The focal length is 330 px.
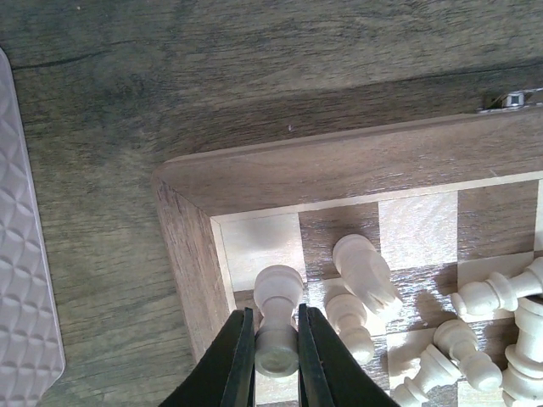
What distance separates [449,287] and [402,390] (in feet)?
0.15

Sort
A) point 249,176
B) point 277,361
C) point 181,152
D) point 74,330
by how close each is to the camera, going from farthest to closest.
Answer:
point 74,330
point 181,152
point 249,176
point 277,361

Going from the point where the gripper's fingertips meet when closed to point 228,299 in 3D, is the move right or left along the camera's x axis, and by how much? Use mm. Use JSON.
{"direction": "left", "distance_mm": 20}

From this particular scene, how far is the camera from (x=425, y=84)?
0.14 meters

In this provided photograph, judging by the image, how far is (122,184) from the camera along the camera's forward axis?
15.0 centimetres

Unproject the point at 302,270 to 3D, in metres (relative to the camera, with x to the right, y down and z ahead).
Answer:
(0.011, 0.026, 0.134)

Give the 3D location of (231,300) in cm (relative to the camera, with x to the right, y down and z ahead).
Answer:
(-1.8, 3.9, 13.8)

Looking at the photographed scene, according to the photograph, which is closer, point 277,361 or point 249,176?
point 277,361

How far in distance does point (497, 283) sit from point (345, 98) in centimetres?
9.5

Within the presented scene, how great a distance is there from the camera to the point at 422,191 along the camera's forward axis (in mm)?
126

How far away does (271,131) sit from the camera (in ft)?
0.47

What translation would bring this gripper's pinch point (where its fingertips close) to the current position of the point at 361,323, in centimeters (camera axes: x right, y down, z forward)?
(3.3, 1.0, 3.2)

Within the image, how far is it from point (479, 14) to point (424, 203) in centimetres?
8.0

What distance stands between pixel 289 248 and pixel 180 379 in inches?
4.23

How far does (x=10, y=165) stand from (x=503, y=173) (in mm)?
196

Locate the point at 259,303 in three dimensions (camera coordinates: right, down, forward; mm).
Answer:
(-5, 31, 106)

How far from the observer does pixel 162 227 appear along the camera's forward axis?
0.427 ft

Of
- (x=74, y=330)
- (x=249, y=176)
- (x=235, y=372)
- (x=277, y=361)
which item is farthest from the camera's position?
(x=74, y=330)

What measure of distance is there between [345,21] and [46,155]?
14.1 centimetres

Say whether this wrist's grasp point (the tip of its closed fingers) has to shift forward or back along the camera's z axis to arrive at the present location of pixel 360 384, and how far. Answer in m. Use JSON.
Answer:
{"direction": "back", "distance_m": 0.041}

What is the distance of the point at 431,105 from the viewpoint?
0.462 feet

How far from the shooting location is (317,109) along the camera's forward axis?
0.14m

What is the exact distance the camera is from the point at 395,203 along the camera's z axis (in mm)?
127

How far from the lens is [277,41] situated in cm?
13.4

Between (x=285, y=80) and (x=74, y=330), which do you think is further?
(x=74, y=330)

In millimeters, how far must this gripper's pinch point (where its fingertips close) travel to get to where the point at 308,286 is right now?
43

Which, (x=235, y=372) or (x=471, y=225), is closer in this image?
(x=235, y=372)
